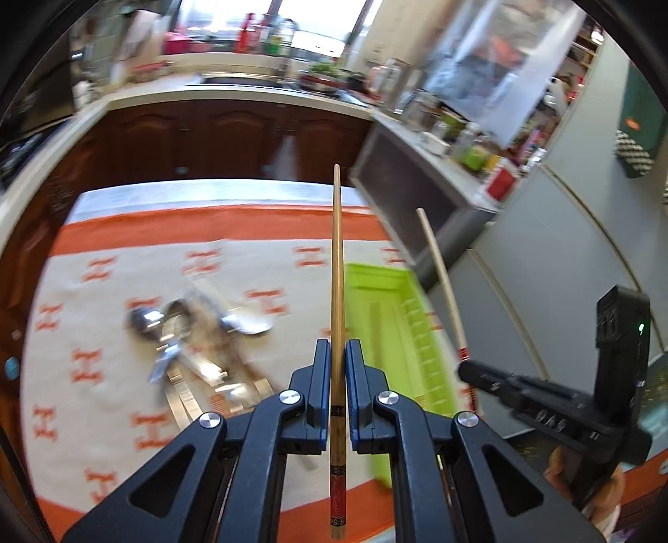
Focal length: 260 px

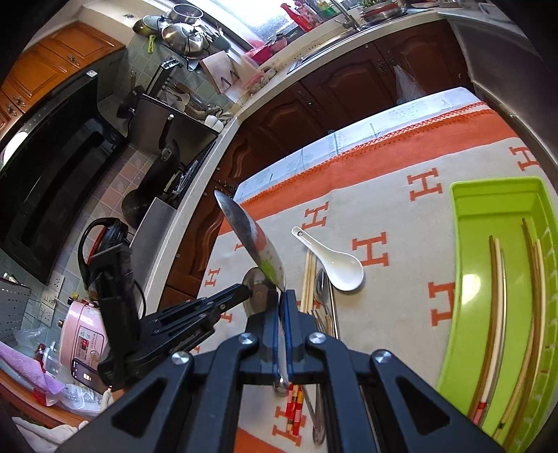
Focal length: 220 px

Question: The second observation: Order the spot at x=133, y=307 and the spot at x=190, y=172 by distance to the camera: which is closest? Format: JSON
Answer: {"result": "spot at x=133, y=307"}

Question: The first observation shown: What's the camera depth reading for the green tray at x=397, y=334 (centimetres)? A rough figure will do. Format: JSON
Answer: {"result_cm": 37}

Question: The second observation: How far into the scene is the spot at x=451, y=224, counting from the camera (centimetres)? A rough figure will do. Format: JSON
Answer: {"result_cm": 18}

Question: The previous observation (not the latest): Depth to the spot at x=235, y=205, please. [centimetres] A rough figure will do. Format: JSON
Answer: {"result_cm": 43}

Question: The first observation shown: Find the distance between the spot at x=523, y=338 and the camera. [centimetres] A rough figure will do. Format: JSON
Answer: {"result_cm": 52}

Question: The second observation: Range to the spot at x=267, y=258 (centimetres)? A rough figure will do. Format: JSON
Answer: {"result_cm": 12}

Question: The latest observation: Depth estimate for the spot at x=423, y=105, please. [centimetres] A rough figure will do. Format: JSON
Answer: {"result_cm": 28}

